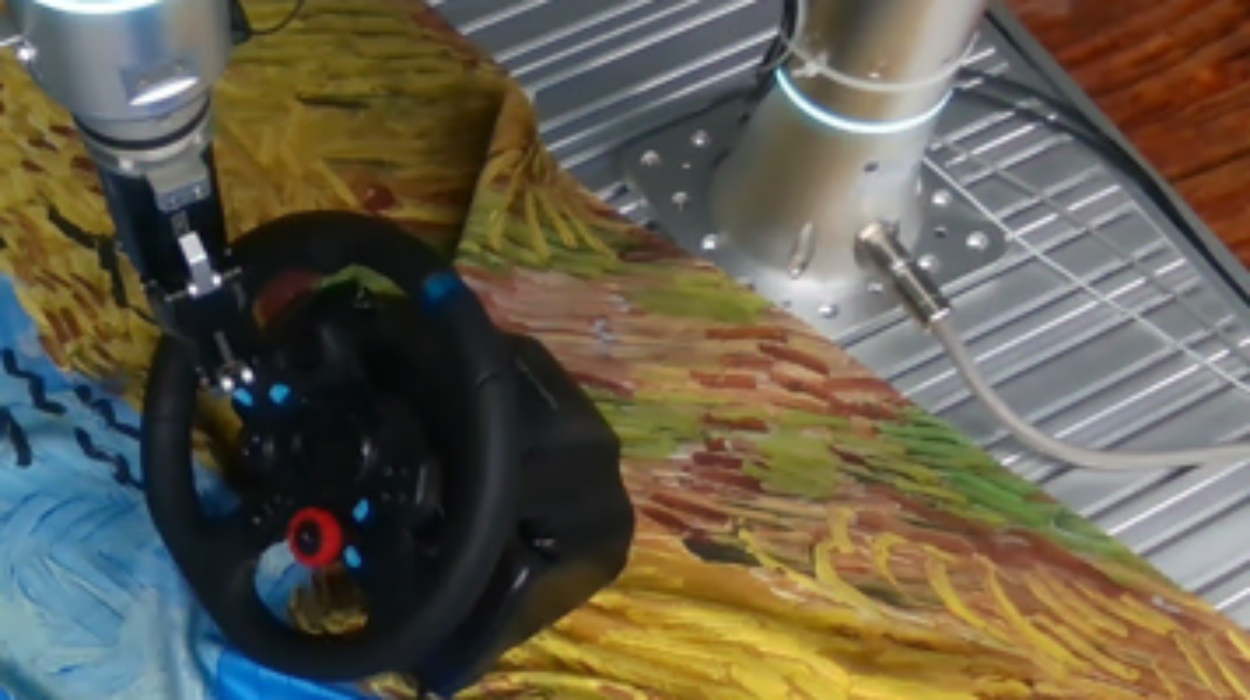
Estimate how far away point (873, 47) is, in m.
1.010
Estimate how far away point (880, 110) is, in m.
1.055
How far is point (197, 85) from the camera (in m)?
0.738
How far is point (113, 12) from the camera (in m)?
0.677
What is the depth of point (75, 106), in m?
0.732
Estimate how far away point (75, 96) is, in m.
0.726
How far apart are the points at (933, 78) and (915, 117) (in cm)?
3.8
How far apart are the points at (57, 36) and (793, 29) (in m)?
0.544
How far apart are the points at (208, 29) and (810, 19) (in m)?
0.469
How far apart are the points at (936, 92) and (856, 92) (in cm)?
5.7
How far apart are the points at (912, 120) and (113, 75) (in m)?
0.587
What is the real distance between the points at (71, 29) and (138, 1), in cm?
3.5
